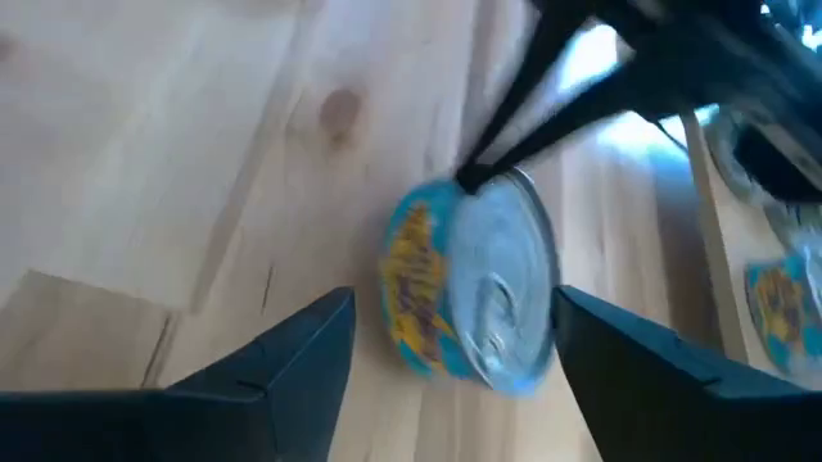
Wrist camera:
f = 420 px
Q1. How far to go forward till I'm level with the blue yellowfin tuna tin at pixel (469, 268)?
A1. ~29mm

Q2. Where is the blue yellowfin tuna tin left-right relative to the gripper fingers, and how far?
A2. right: 6mm

